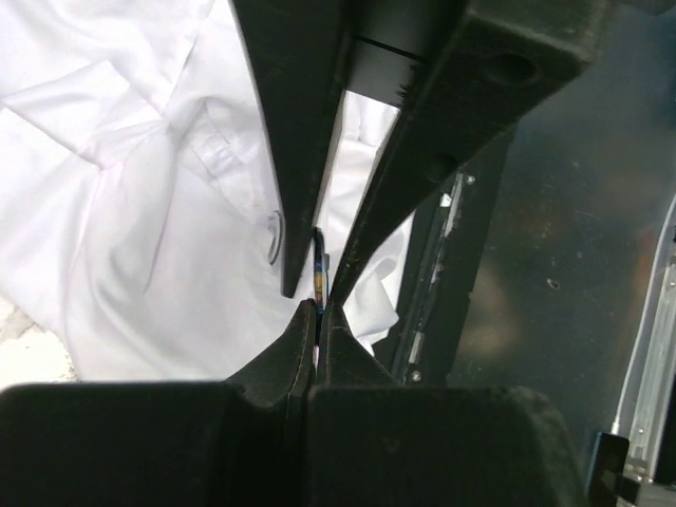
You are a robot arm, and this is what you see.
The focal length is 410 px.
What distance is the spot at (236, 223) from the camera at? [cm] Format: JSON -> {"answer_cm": 28.8}
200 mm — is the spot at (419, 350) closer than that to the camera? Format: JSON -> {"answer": false}
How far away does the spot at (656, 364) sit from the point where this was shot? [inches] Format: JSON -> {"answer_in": 26.1}
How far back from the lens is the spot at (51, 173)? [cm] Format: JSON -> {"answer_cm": 29.6}
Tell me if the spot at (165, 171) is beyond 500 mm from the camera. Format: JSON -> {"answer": false}
